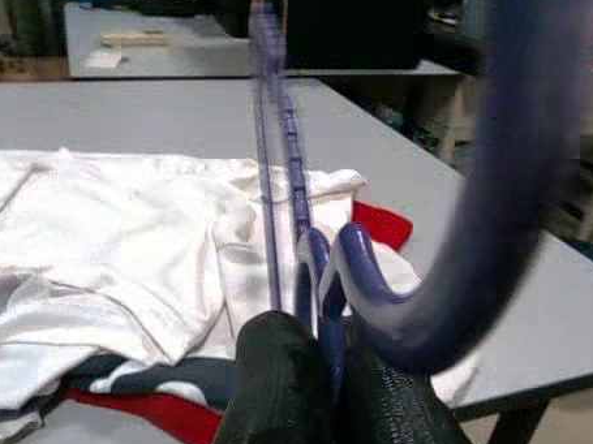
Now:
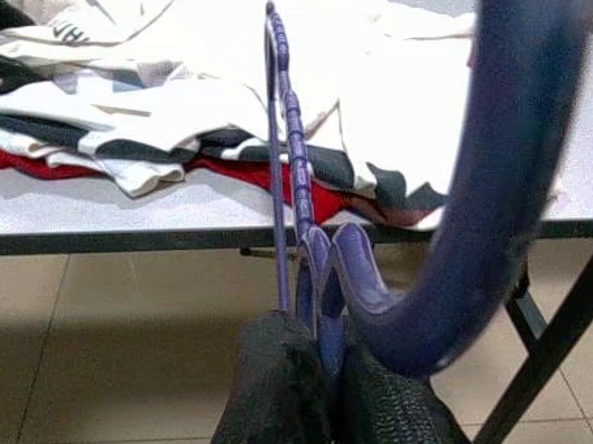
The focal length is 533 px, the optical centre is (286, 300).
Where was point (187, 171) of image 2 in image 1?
[47, 413]
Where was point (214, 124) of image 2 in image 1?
[77, 356]
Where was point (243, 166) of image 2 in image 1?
[118, 396]
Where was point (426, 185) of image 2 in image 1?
hidden
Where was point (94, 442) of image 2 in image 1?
out of view
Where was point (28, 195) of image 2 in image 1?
out of view
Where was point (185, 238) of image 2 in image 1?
out of view
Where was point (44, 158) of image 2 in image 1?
out of view
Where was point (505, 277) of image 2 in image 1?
on the gripper
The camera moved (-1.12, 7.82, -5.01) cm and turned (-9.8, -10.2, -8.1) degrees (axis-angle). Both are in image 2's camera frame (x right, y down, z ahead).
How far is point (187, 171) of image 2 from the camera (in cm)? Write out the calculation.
Same point in image 1: (47, 413)
Lens distortion: small
Corrected for the turn = (47, 413) rotated by (9.8, 10.2, 8.1) degrees = (150, 291)
Shift in y = 291 - 171 = 120 px
Pixels from centre = 291 - 300 = -9 px
Depth = (focal length * move down - pixels from centre * move ahead) / shift = (533 * 7.82 - (-9) * (-5.01)) / 120 = (4168.06 - 45.09) / 120 = 4122.97 / 120 = 34.4 cm
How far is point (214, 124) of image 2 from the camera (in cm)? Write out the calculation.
Same point in image 1: (77, 356)
Lens distortion: small
Corrected for the turn = (77, 356) rotated by (9.8, 10.2, 8.1) degrees = (181, 242)
Shift in y = 242 - 124 = 118 px
Pixels from centre = 242 - 300 = -58 px
Depth = (focal length * move down - pixels from centre * move ahead) / shift = (533 * 7.82 - (-58) * (-5.01)) / 118 = (4168.06 - 290.58) / 118 = 3877.48 / 118 = 32.9 cm
